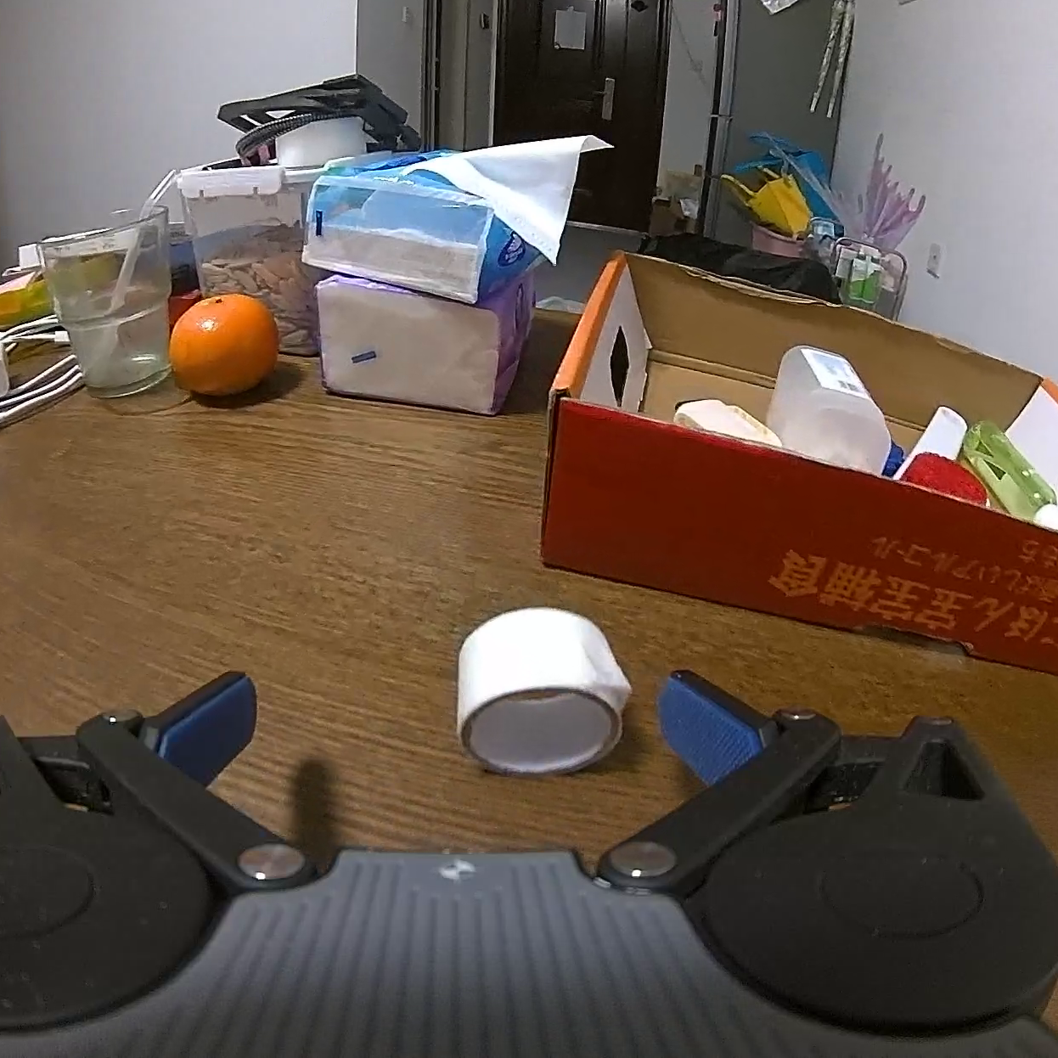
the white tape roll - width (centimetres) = 4.4
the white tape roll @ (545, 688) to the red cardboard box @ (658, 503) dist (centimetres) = 9.0
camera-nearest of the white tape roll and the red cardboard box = white tape roll
